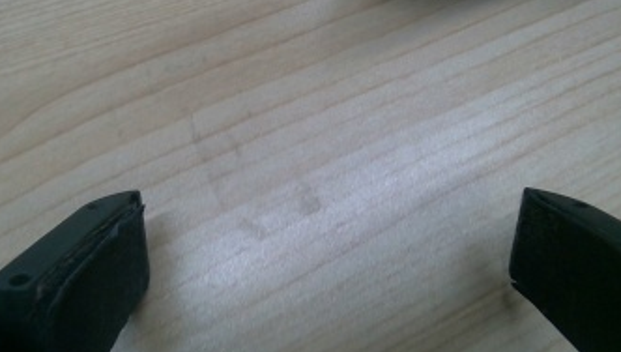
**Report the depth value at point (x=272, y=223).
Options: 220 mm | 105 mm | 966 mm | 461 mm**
105 mm

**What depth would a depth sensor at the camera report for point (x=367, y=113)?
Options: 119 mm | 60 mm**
119 mm

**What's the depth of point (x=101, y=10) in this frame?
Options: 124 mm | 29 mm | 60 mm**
124 mm

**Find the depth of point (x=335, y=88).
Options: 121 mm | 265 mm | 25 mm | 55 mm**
121 mm

